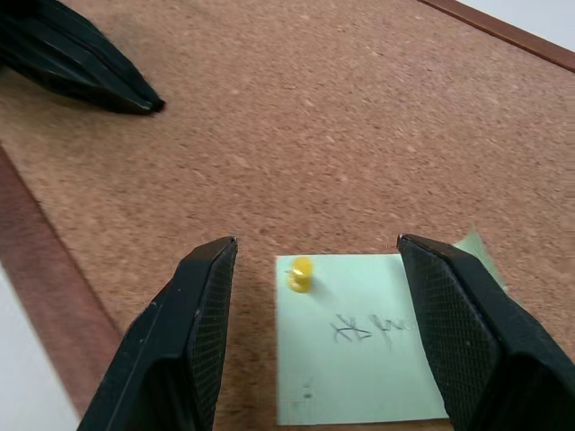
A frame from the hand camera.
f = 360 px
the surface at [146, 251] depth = 11.9 cm.
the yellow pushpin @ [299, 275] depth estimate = 10.7 cm.
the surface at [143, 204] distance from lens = 13.0 cm.
